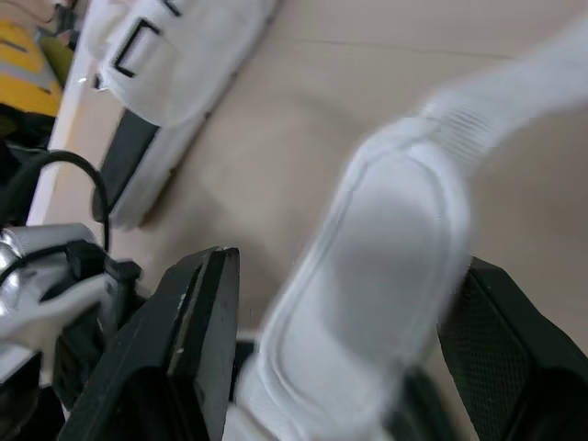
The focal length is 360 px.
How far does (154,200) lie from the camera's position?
275 millimetres

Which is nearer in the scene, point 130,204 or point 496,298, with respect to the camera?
point 496,298

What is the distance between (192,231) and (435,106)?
0.560ft

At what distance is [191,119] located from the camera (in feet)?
0.781

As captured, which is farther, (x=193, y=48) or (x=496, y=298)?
(x=193, y=48)

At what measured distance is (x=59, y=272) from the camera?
0.632ft

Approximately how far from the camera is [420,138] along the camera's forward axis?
102 mm

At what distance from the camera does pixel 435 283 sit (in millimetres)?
76

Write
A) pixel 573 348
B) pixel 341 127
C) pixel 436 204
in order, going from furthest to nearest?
pixel 341 127, pixel 436 204, pixel 573 348

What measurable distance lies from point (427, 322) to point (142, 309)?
5.8 cm

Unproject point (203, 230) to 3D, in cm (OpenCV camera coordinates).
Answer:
(-5.6, 0.6, 22.6)

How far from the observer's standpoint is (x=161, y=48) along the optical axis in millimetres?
193

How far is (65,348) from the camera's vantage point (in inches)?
6.46

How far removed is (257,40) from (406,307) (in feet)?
0.642

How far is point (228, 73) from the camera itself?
22.2 cm

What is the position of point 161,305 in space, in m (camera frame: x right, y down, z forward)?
(-0.024, 0.015, 0.065)

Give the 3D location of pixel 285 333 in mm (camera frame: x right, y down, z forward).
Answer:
(-2, 35, 112)

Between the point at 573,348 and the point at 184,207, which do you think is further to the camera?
the point at 184,207

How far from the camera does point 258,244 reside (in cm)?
18.4

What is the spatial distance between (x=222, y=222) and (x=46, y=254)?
9.9cm

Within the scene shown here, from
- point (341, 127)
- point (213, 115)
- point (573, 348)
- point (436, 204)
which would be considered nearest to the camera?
point (573, 348)

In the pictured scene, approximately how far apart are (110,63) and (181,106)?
0.148ft

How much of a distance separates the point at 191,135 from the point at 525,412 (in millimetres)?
236
